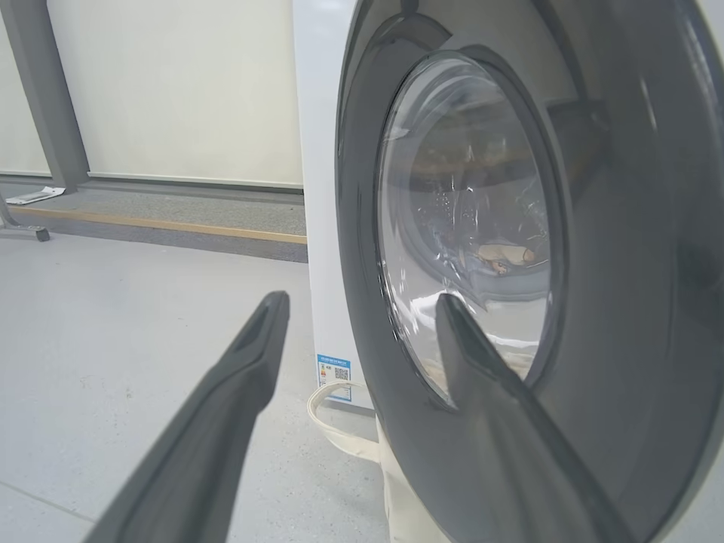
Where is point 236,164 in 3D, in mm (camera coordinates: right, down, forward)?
(-546, -469, 1615)

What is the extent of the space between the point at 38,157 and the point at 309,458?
207.4cm

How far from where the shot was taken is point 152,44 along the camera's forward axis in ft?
4.765

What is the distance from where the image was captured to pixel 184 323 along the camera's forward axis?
3.410ft

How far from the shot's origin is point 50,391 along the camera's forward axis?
32.16 inches

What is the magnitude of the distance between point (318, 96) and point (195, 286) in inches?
36.93

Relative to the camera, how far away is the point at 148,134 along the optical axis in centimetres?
166.1

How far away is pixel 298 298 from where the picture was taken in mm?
1140

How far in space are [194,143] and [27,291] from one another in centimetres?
83.5

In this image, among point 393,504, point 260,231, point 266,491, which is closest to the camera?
point 393,504

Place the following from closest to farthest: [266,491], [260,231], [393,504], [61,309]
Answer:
[393,504], [266,491], [61,309], [260,231]

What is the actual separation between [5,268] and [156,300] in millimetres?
728

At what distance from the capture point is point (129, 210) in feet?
5.188

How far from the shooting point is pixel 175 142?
1.640 metres

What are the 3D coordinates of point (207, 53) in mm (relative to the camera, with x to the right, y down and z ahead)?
(-600, -851, 1413)

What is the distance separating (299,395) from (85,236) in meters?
1.395

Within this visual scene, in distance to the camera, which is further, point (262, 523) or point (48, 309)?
point (48, 309)

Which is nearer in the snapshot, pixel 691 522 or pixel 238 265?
pixel 691 522

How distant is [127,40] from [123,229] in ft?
2.549

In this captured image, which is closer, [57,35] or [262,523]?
[262,523]

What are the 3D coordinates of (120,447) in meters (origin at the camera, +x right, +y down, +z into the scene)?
(-0.448, 0.328, 0.692)

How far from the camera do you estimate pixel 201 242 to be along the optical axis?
146.8cm

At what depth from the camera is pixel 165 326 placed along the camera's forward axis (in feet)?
3.386
